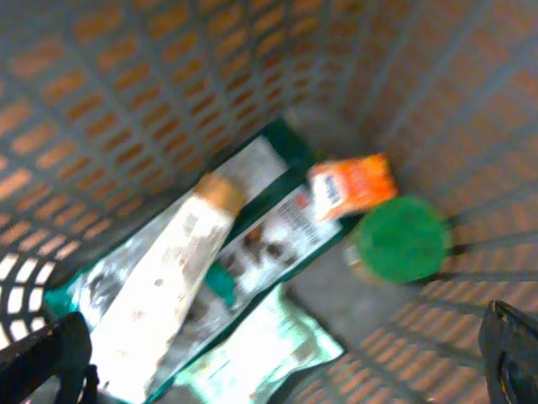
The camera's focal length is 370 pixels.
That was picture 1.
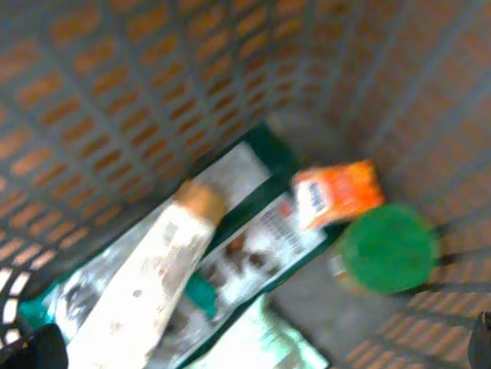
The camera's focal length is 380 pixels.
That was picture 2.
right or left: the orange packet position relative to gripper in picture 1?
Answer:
right
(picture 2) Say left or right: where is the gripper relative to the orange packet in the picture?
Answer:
left
